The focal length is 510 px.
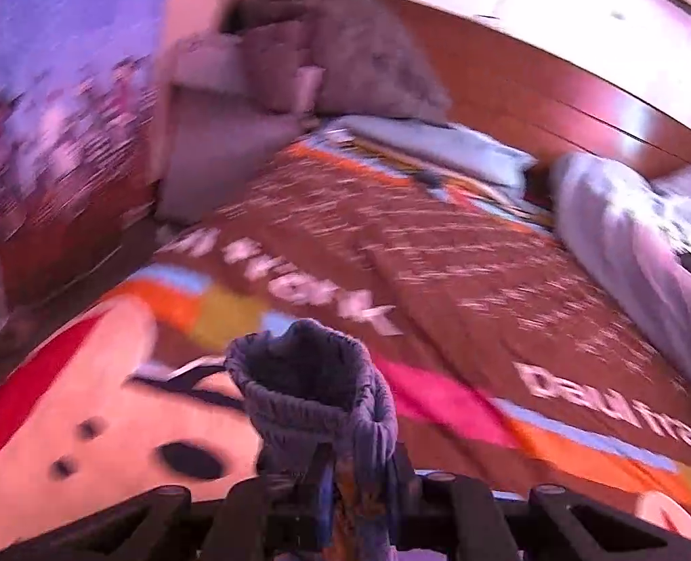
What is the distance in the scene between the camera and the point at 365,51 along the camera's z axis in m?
1.424

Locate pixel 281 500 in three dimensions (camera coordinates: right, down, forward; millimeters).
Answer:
(-13, 44, 93)

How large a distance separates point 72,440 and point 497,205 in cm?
133.3

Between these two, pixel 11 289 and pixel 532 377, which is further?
pixel 11 289

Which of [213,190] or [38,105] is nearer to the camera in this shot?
[38,105]

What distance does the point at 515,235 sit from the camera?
1.170m

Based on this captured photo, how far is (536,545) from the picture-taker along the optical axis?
0.257 ft

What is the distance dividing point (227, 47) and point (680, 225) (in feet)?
4.487

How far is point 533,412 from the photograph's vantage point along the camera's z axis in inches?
19.90

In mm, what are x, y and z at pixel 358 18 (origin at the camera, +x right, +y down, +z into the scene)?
(35, -862, 1495)

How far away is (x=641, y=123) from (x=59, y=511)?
2092 mm

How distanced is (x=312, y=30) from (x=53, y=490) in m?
1.345

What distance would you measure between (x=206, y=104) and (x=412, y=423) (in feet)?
4.157

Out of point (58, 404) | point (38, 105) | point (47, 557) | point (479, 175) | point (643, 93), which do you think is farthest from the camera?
point (643, 93)

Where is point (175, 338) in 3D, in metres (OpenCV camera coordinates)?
(-0.143, 0.046, 0.406)

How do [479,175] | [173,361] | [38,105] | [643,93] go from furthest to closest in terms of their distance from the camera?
1. [643,93]
2. [479,175]
3. [38,105]
4. [173,361]

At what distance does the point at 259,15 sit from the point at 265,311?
4.048ft

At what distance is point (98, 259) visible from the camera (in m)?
1.066

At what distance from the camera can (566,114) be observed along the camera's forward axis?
1.686m

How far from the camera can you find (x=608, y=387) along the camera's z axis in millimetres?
607

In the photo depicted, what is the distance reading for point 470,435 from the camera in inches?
17.03

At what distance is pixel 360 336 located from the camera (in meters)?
0.531

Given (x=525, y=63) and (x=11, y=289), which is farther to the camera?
(x=525, y=63)
